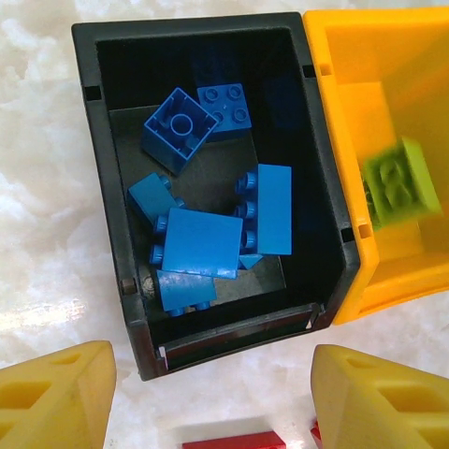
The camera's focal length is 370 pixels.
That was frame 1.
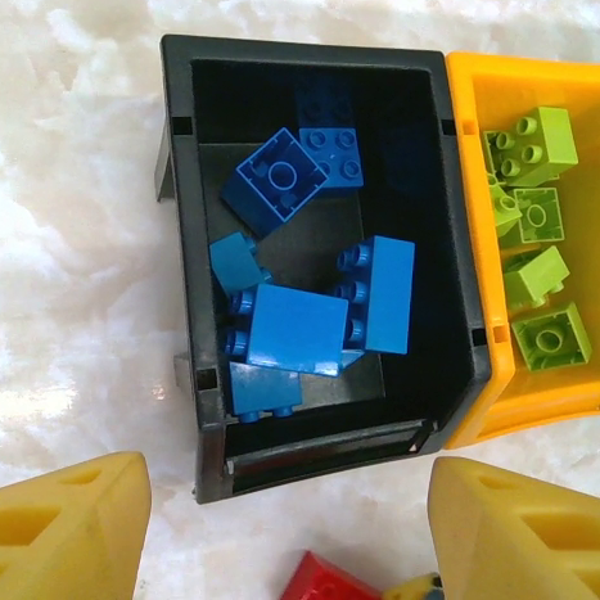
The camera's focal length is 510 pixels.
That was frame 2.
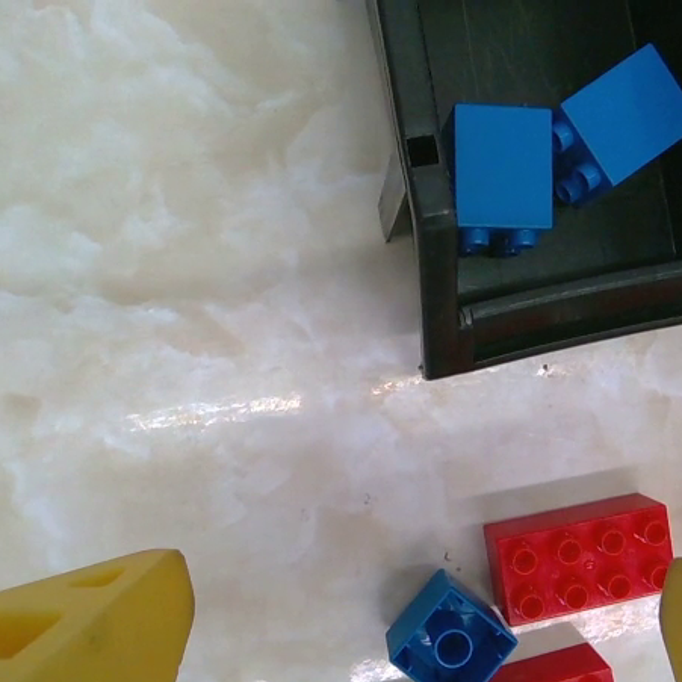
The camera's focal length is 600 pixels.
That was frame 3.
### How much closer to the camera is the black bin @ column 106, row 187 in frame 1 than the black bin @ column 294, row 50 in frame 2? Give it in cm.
3.2

